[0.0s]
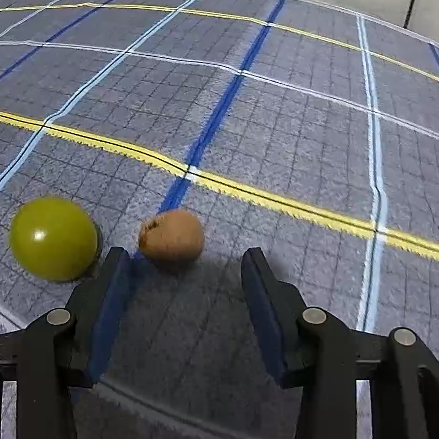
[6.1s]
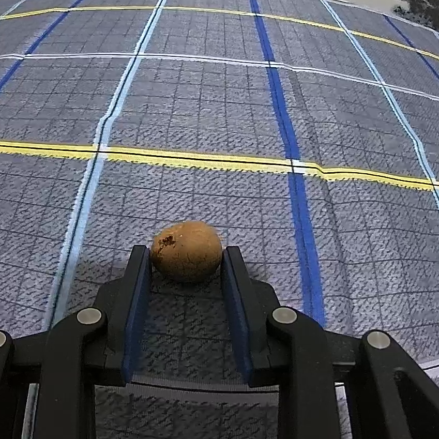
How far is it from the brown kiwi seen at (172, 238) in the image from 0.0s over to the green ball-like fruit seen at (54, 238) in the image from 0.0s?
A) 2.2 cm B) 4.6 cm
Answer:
B)
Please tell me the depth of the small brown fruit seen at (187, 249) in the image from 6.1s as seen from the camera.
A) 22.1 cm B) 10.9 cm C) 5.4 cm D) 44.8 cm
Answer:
B)
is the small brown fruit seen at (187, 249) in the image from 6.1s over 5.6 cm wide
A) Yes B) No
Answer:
B)
